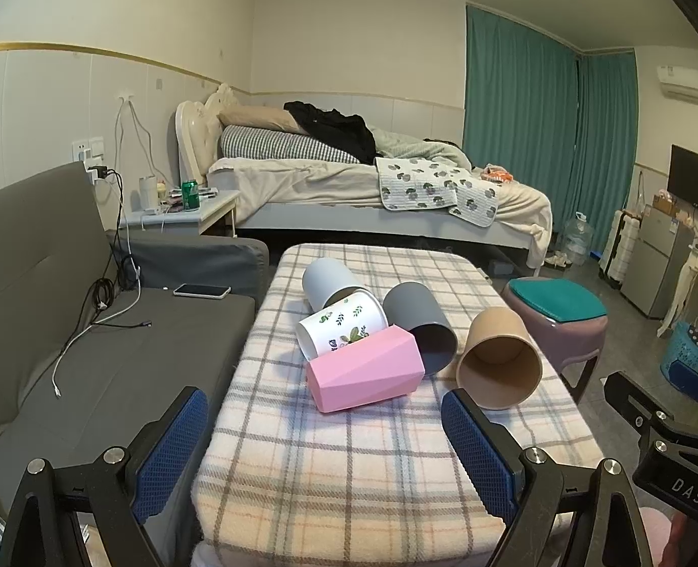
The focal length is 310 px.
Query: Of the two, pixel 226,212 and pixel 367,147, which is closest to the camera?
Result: pixel 226,212
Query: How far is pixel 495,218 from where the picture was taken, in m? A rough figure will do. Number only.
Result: 1.5
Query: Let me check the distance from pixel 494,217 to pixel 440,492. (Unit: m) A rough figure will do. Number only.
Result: 1.6
